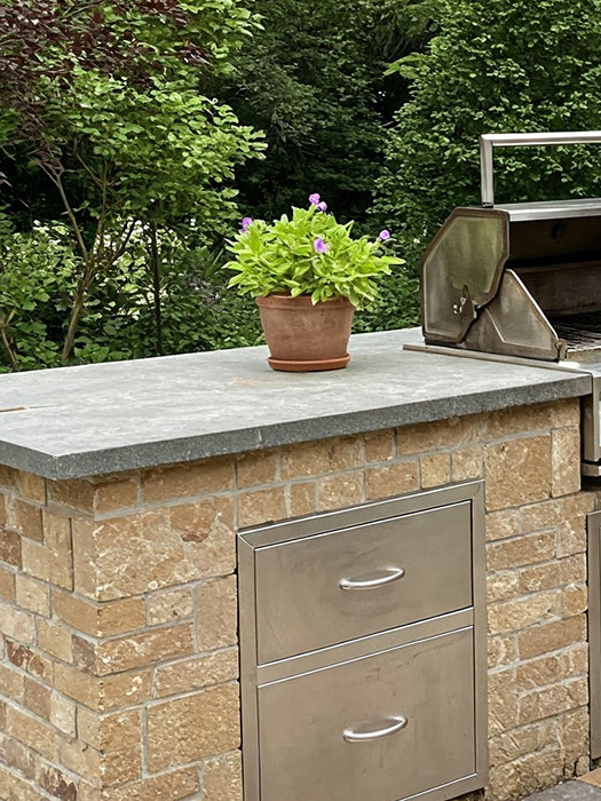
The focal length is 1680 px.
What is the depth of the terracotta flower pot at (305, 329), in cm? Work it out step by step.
Endpoints: (258, 309), (355, 309)
True size ~ 26.3 cm
Apparent size = 355 - 258 = 97 px
Distance = focal length * true size / apparent size = 1680 * 26.3 / 97 = 455.5 cm
